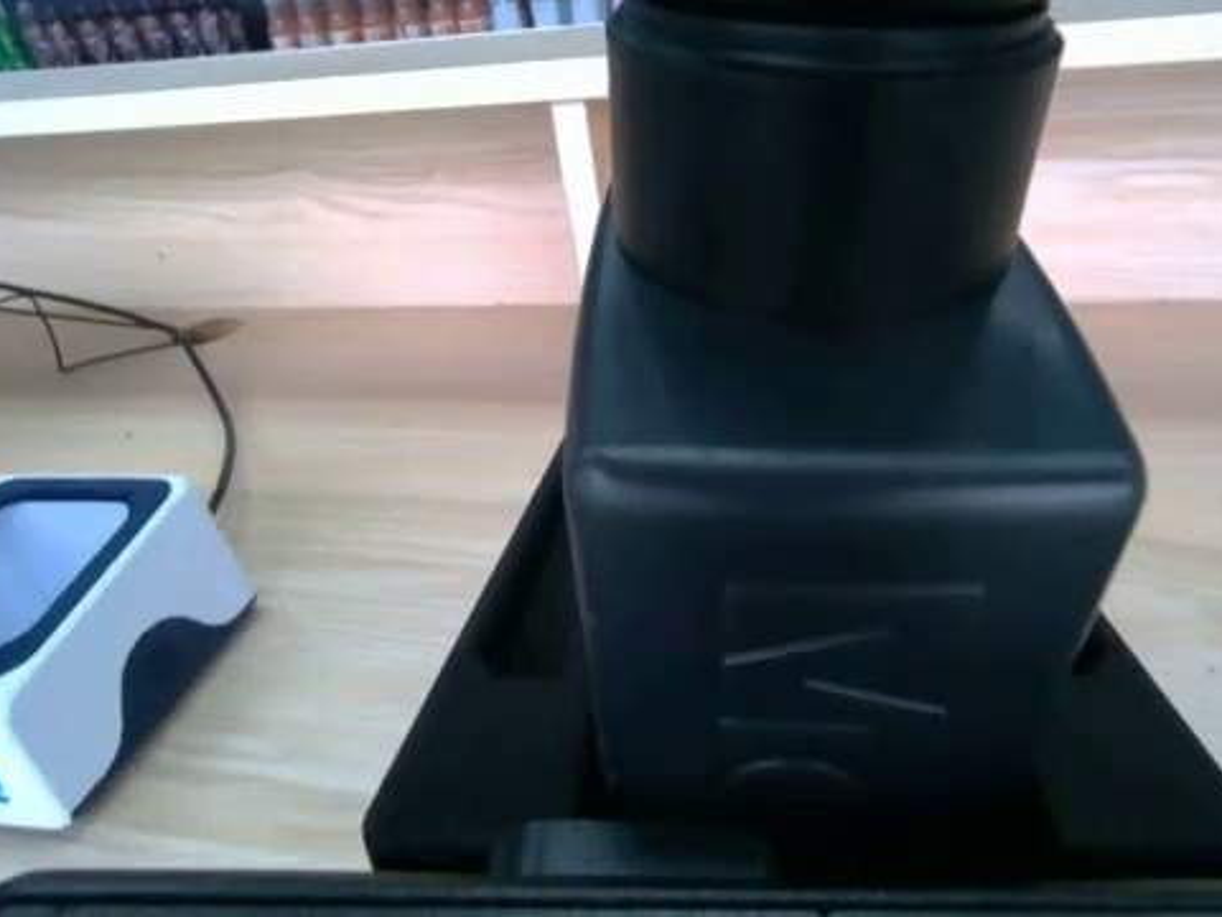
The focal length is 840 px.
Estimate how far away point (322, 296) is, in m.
0.609
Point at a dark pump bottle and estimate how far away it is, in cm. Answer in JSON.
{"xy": [854, 482], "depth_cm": 5.3}
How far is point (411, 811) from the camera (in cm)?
6.6
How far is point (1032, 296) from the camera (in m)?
0.068
